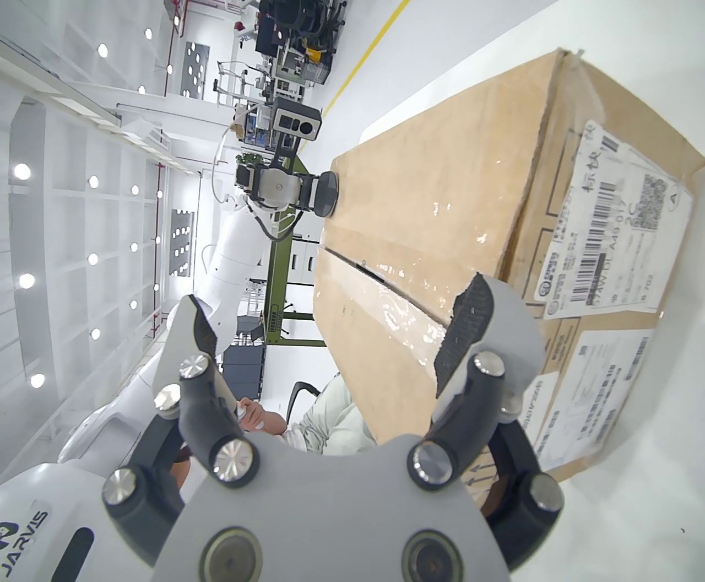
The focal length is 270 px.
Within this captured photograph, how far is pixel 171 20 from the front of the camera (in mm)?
4954

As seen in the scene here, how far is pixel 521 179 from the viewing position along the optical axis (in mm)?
97

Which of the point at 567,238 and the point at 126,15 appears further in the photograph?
the point at 126,15

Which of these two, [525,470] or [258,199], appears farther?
[258,199]

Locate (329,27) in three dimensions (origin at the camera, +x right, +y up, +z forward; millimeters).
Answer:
(-175, 2807, 2764)

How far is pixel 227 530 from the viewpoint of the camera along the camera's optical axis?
0.04 metres

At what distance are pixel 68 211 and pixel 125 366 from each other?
10.430 feet

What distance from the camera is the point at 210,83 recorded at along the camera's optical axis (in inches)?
207.21

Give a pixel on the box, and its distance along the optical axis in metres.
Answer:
(429, 232), 0.151 metres

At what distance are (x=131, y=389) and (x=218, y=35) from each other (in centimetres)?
721.4

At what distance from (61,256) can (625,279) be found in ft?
19.10

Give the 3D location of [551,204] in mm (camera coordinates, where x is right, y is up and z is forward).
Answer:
(80, 29, 97)

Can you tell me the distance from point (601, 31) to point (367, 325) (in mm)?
324

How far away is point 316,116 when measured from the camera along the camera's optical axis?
0.35 metres

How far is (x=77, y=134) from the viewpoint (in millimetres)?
3858

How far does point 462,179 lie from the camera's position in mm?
126

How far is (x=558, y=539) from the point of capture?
7.93 inches

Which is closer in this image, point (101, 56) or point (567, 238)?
point (567, 238)
